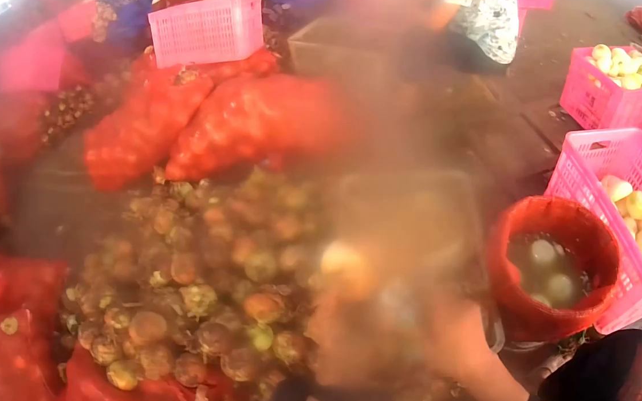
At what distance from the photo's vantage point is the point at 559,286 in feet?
2.242

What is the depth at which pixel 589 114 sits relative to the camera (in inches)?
42.26

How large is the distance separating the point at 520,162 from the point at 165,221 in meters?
1.247

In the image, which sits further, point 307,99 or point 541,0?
point 541,0

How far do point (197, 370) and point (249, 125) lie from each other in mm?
853

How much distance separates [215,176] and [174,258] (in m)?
0.531

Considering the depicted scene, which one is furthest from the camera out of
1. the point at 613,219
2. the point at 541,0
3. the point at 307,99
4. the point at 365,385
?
the point at 541,0

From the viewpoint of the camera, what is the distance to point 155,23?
4.644 feet

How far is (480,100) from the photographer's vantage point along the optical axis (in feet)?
4.543

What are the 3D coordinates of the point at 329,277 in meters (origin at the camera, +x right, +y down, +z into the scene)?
(0.009, 0.099, 0.445)

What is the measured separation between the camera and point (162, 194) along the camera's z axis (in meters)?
1.271

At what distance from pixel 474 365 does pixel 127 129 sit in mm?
1397

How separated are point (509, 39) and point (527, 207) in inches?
32.88

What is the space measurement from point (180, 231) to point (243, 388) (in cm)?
46.1

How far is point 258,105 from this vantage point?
1239mm

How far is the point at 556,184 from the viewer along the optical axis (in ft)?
2.786

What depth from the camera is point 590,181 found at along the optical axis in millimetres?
677

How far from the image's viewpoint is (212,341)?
728mm

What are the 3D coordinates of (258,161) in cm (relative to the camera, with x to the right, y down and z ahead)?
(-23.8, -14.4, 131.8)

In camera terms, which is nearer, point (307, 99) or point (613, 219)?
point (613, 219)

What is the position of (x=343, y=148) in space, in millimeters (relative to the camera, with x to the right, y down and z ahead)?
(90, -212, 1436)

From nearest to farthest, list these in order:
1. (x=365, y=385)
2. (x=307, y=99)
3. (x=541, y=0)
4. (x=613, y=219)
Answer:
(x=365, y=385) < (x=613, y=219) < (x=307, y=99) < (x=541, y=0)
